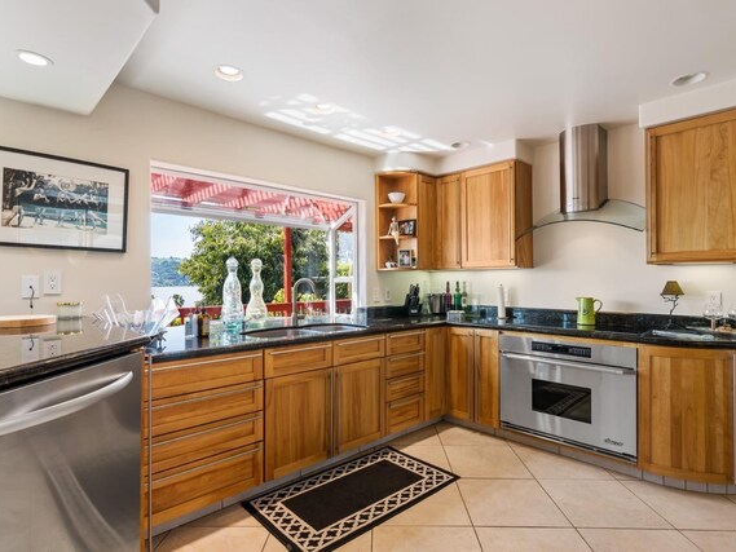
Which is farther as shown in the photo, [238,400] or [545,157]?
[545,157]

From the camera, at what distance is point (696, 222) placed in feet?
8.04

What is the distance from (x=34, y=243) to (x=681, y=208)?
378cm

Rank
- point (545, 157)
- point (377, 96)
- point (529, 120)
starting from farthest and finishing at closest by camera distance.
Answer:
point (545, 157)
point (529, 120)
point (377, 96)

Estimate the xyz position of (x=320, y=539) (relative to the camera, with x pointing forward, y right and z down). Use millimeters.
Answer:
(1830, -229, 1257)

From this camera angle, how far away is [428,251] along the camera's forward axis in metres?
3.76

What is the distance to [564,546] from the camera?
5.87ft

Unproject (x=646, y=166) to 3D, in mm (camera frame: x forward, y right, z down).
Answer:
(2649, 1913, -757)

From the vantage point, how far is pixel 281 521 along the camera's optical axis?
6.45ft

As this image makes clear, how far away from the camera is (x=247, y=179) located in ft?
9.20

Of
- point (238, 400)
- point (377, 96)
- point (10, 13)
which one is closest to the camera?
point (10, 13)

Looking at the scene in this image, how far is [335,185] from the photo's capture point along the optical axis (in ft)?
11.2

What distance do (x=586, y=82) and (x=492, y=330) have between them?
178 cm

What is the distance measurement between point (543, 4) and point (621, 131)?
1.86 m

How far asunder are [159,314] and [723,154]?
11.2 ft

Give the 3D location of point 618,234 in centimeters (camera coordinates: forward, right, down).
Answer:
(302, 197, -32)

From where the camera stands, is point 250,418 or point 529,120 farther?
point 529,120

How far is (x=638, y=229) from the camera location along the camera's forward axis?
9.34 feet

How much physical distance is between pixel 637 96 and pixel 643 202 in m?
0.79

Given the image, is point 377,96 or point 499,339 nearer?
point 377,96

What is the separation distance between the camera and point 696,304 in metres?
2.67

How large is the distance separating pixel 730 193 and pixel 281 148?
3.00 m

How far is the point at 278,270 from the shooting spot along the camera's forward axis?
3362 mm
